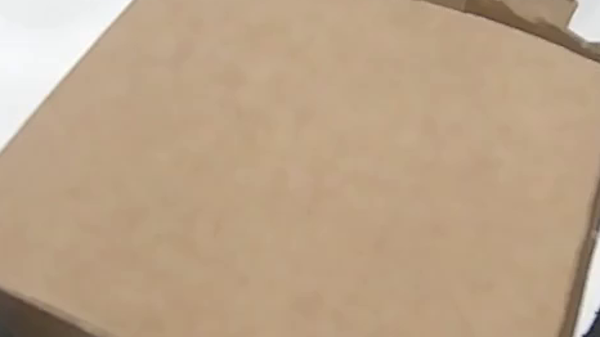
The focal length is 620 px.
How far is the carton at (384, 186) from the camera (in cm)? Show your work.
Actual size ≈ 8.7 cm
Opposite edges: (90, 49), (583, 279)
Size in the image = √((583 - 90)² + (279 - 49)²) = 544 px
Distance from the camera = focal length × actual size / size in the image = 620 × 8.7 / 544 = 9.9 cm
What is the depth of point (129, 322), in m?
0.083
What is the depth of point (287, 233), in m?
0.090
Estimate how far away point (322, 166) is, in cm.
9.4
